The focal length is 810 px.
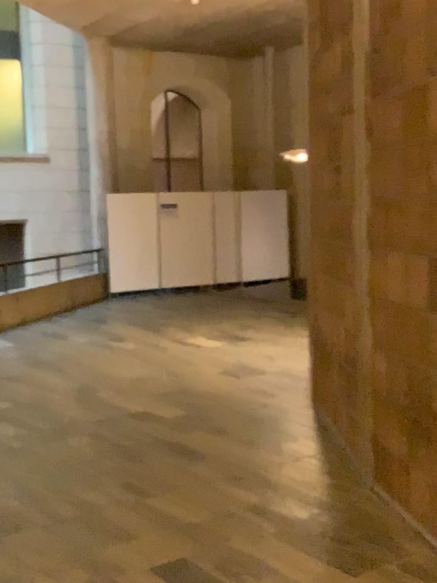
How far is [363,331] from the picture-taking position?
452 centimetres

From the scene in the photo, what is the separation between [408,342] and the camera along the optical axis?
152 inches

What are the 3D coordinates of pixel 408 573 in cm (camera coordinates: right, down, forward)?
(79, 117, 343)

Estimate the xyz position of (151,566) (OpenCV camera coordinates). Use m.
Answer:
(-0.29, 1.20, 3.54)

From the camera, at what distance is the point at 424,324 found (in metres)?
3.67

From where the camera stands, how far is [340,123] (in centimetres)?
462

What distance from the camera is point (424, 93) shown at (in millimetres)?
3527

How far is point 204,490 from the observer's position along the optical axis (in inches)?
176

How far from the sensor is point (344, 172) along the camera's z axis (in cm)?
465

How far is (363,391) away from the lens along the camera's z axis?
14.9 feet

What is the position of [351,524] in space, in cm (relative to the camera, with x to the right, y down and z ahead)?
(64, 113, 398)

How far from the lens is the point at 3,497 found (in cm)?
439
